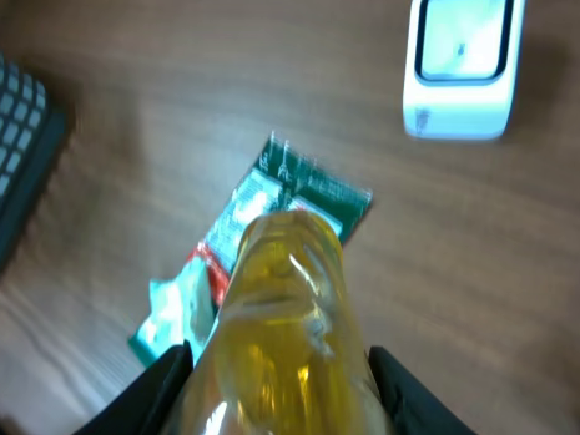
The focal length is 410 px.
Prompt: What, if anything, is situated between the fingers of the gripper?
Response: A shiny, translucent yellow object

Prompt: Okay, the surface at (x=529, y=13) versus the spot located at (x=460, y=61): which one's closer to the camera?
Response: The spot located at (x=460, y=61)

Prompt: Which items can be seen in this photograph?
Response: A translucent yellow object between black gripper fingers, a green packet with white and red areas, a white device with a screen-like panel, and part of a keyboard are visible on a wooden surface.

Prompt: Who's closer to the camera, the surface at (x=248, y=34) or the surface at (x=510, y=338)?
Response: The surface at (x=510, y=338)

Prompt: So which is further, the surface at (x=529, y=160) or the surface at (x=9, y=193)?
Response: The surface at (x=9, y=193)

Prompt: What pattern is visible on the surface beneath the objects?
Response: A brown wood grain

